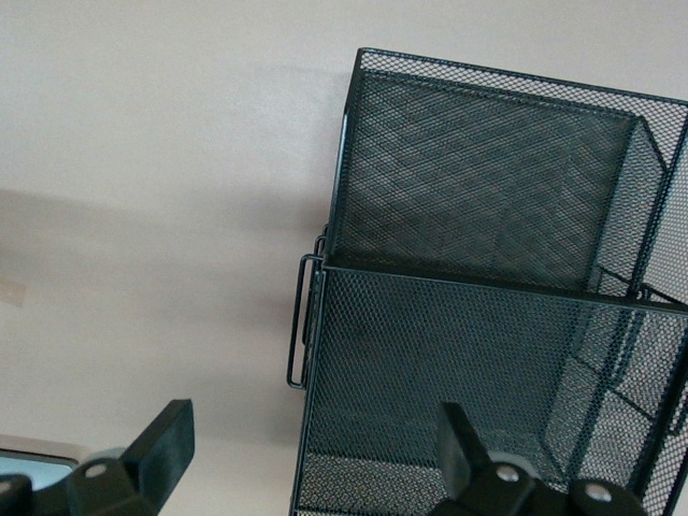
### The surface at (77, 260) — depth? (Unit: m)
The depth is 0.386m.

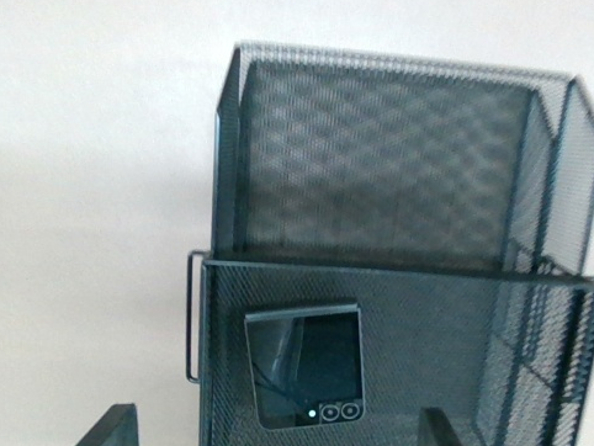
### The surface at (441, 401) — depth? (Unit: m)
The depth is 0.454m.

